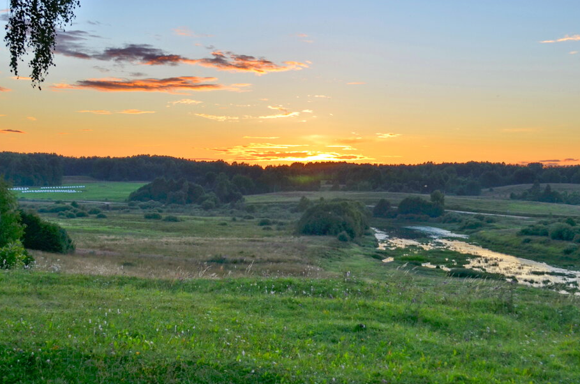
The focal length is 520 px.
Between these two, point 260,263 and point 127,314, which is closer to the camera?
point 127,314

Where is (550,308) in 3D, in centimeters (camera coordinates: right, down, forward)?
(953, 426, 1893)

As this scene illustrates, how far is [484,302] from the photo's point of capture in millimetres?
18336

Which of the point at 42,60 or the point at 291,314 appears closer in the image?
the point at 42,60

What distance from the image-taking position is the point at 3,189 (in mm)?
33387

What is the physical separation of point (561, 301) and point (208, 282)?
48.1ft

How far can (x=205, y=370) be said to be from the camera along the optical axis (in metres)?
8.96

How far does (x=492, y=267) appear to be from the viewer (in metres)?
51.9

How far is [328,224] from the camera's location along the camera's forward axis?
3128 inches

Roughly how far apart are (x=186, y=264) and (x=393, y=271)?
59.0ft

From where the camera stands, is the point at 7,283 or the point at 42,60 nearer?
the point at 42,60

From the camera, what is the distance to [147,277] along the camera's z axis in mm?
21077

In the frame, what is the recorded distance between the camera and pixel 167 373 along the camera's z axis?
8.86 meters

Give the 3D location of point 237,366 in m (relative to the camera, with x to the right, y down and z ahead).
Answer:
(-0.91, 3.03, 9.19)

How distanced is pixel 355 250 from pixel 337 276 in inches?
1408

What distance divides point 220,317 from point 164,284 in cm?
640

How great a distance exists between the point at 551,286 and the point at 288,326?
3407 cm

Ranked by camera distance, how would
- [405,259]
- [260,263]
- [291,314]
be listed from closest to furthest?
[291,314], [260,263], [405,259]

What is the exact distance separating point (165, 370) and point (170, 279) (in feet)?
37.3

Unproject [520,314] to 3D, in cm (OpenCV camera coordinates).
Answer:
(786, 418, 1767)

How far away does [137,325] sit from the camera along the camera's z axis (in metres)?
12.1

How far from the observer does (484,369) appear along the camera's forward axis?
1028 centimetres

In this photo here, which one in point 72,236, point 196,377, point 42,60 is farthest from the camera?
point 72,236
